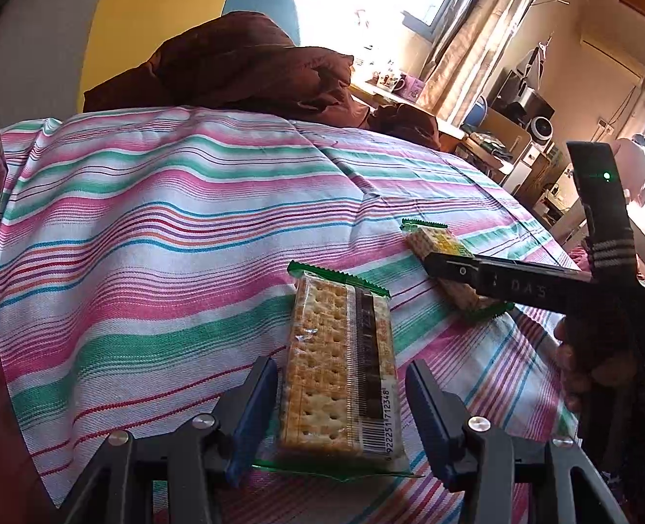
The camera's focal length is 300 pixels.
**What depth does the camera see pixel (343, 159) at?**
Approximately 34.1 centimeters

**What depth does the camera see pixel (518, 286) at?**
Approximately 13.3 centimeters

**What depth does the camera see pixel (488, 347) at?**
Approximately 18.1 centimeters

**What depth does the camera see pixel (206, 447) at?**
Approximately 6.3 centimeters

